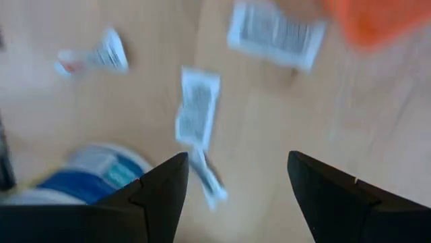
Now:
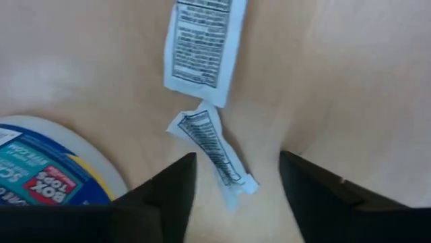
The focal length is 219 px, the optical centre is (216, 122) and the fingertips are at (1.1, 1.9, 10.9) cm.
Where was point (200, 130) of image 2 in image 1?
[194, 162]
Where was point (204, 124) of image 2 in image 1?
[196, 158]
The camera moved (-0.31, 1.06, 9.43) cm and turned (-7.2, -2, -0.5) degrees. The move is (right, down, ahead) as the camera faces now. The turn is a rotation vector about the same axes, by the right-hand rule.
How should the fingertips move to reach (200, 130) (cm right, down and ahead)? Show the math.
Same point in image 1: (194, 162)
Lens distortion: small
With the camera's turn undone = (194, 162) rotated by (7.2, 2, 0.5) degrees = (202, 134)
Shift in y = 134 − 130 = 4 px, too small to triangulate
Depth ≈ 10.8 cm
Right of the camera = (x − centre x) × depth / focal length = (200 − 216) × 10.8 / 219 = -0.8 cm
Down from the camera = (y − centre y) × depth / focal length = (130 − 122) × 10.8 / 219 = 0.4 cm
Offset = (right, down, depth) − fingertips = (-0.8, 0.4, 10.8) − (1.1, 1.9, 10.9) = (-1.9, -1.5, -0.1) cm
Would closing now pinch that exact spot? maybe
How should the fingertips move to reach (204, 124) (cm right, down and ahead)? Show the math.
Same point in image 1: (196, 158)
Lens distortion: small
With the camera's turn undone = (196, 158) rotated by (7.2, 2, 0.5) degrees = (204, 130)
Shift in y = 130 − 124 = 6 px, too small to triangulate
Depth ≈ 10.6 cm
Right of the camera = (x − centre x) × depth / focal length = (204 − 216) × 10.6 / 219 = -0.6 cm
Down from the camera = (y − centre y) × depth / focal length = (124 − 122) × 10.6 / 219 = 0.1 cm
Offset = (right, down, depth) − fingertips = (-0.6, 0.1, 10.6) − (1.1, 1.9, 10.9) = (-1.7, -1.8, -0.3) cm
Would closing now pinch that exact spot? maybe
